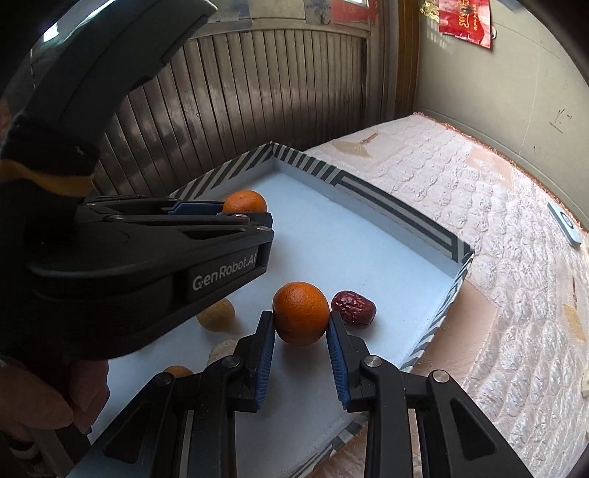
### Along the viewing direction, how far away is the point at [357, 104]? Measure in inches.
Approximately 18 inches.

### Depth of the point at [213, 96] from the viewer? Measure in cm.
Looks like 25 centimetres.

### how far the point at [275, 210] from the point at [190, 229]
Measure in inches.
Estimated: 6 inches.

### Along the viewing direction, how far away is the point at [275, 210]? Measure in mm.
I'd say 206 millimetres.

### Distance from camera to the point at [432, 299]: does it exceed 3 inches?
yes

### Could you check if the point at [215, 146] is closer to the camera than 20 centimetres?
no

